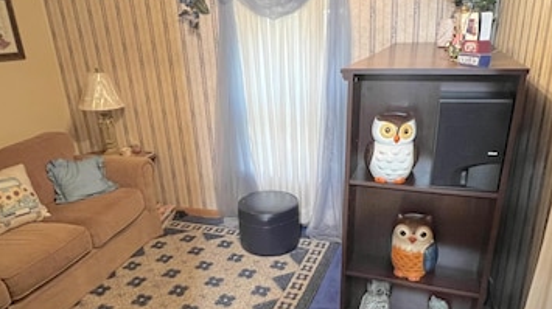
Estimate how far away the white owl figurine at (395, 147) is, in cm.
141.4
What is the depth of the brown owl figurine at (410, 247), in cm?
153.0
